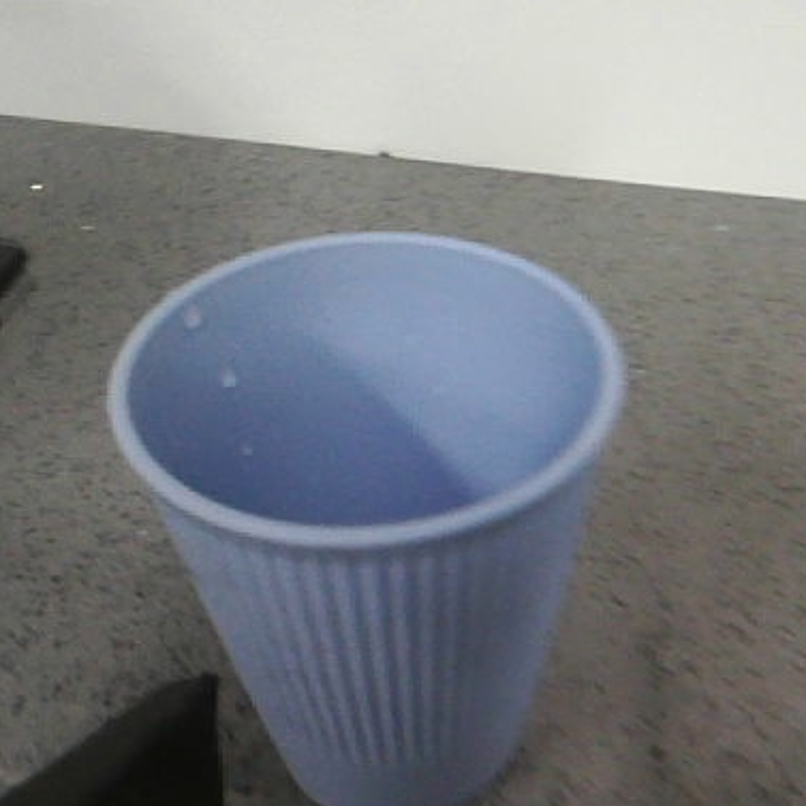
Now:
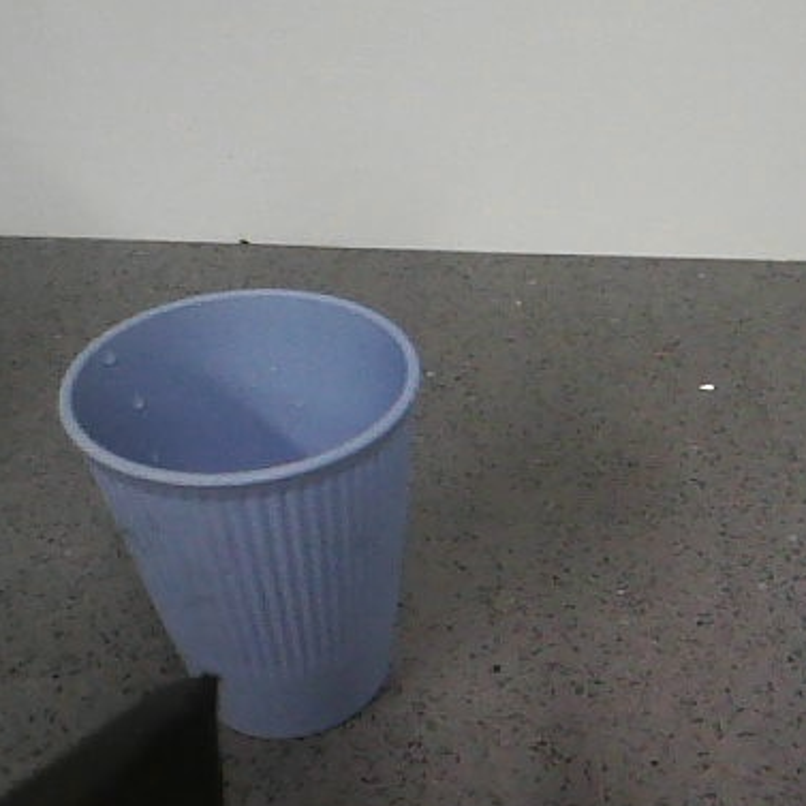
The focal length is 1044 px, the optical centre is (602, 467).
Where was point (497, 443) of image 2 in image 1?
[668, 435]
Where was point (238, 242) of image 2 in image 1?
[377, 154]
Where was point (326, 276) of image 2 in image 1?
[474, 203]
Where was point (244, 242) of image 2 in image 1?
[384, 155]
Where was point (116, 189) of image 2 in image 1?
[244, 80]
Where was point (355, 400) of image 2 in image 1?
[515, 397]
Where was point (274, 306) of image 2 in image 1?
[418, 259]
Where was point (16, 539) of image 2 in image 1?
[86, 507]
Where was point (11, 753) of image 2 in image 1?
out of view
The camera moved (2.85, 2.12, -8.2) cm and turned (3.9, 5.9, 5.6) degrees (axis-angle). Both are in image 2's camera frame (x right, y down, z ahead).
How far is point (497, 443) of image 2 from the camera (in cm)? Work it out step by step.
In image 1: (668, 435)
Lens distortion: small
Corrected for the turn = (668, 435) rotated by (-3.9, -5.9, -5.6) degrees = (561, 505)
Disparity in x = 561 − 497 = 64 px
Pixels from centre = 561 − 602 = -41 px
Depth = (focal length × move right − pixels from centre × move ahead) / disparity = (1044 × 2.85 − (-41) × (-8.2)) / 64 = (2975.4 − 336.2) / 64 = 2639.2 / 64 = 41.2 cm
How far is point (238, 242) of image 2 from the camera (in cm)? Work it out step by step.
In image 1: (377, 154)
Lens distortion: small
Corrected for the turn = (377, 154) rotated by (-3.9, -5.9, -5.6) degrees = (240, 251)
Disparity in y = 251 − 242 = 9 px, too small to triangulate
Depth by eye ≈ 52.3 cm
